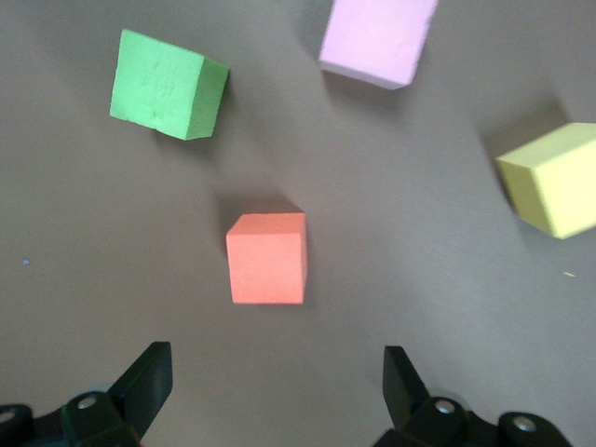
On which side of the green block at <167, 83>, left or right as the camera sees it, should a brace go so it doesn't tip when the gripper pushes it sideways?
left
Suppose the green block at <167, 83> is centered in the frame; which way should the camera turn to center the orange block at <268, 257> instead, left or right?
right
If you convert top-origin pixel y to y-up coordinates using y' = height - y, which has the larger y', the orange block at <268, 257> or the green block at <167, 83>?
the green block
